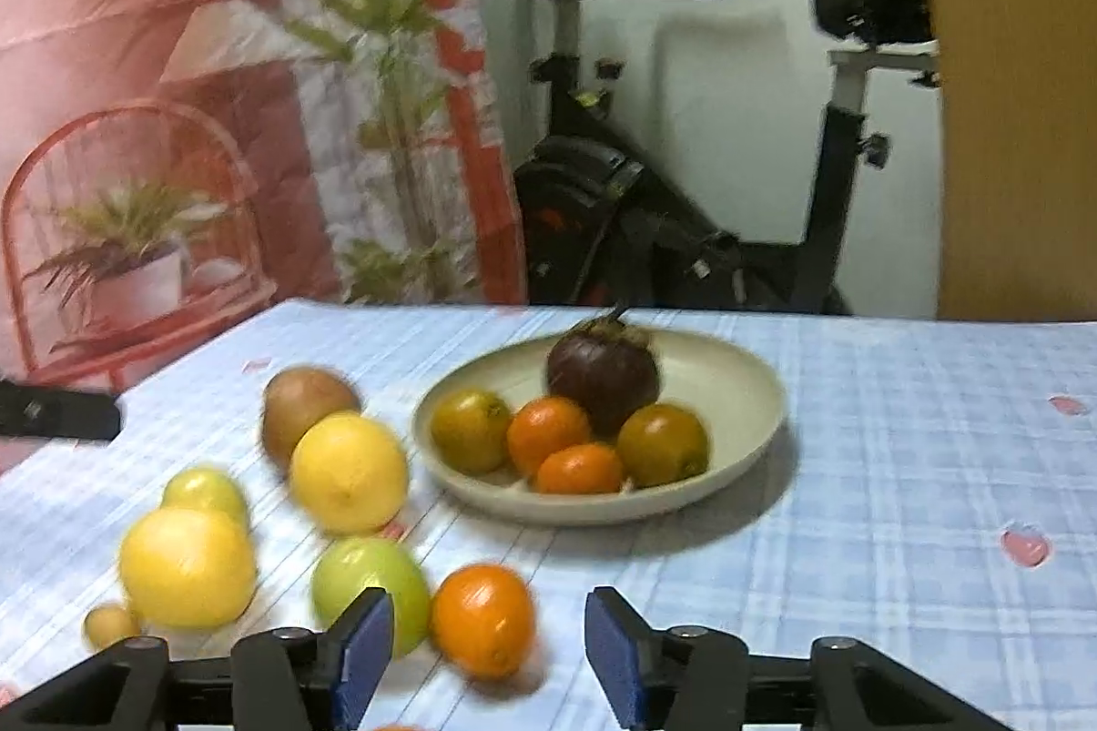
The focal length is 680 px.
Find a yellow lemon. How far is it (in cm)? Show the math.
Pixel: (350, 468)
Edges: (309, 429), (391, 519)
Size in pixels = sqrt((391 - 309)**2 + (519 - 429)**2) = 122 px
Actual size ~ 5.6 cm
Depth = focal length * actual size / size in pixels = 680 * 5.6 / 122 = 31.2 cm
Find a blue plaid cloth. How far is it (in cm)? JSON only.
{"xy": [998, 505], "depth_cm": 24.2}
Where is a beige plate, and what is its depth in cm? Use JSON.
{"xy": [715, 378], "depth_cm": 37.0}
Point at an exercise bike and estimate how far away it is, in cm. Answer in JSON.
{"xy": [614, 229], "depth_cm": 121.6}
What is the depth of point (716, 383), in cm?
36.8
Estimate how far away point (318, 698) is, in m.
0.090
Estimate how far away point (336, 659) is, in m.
0.096
